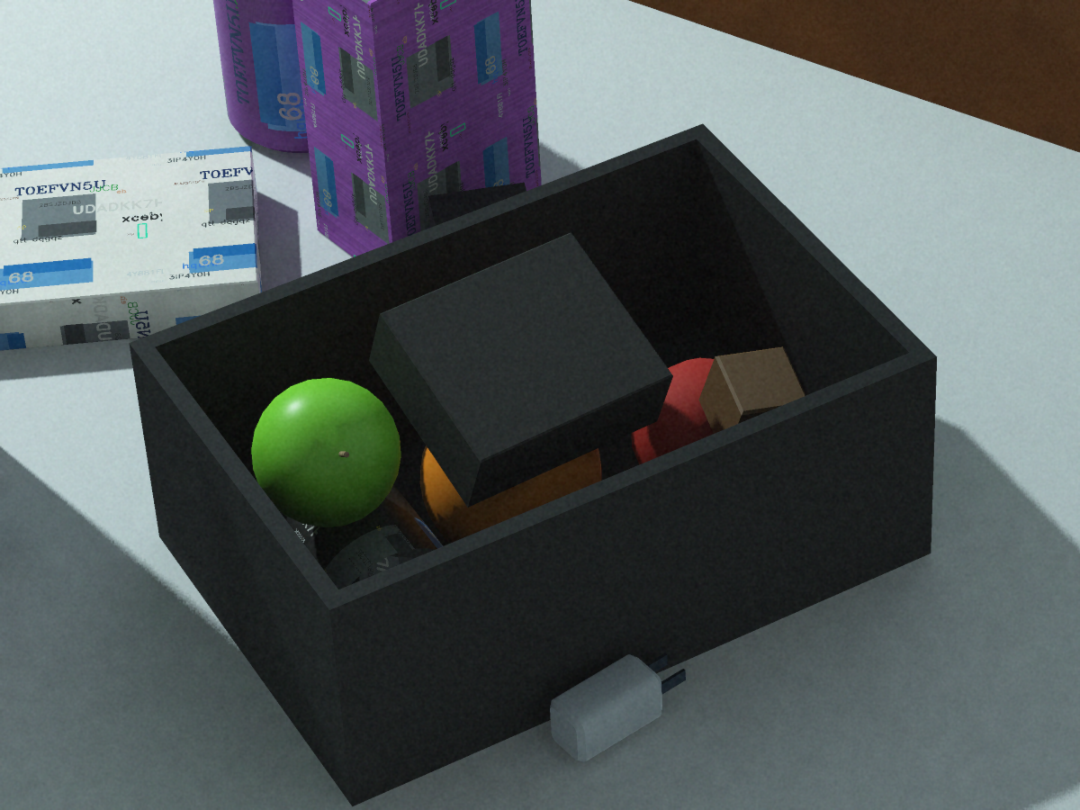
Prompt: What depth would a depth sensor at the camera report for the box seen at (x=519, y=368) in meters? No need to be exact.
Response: 1.7

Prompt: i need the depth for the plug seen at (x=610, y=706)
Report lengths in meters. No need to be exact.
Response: 1.6

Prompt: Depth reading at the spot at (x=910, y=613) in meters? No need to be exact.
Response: 1.7

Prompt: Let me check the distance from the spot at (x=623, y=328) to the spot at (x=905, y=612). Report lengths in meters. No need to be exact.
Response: 0.2

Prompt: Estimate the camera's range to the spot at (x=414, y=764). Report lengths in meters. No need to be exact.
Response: 1.6

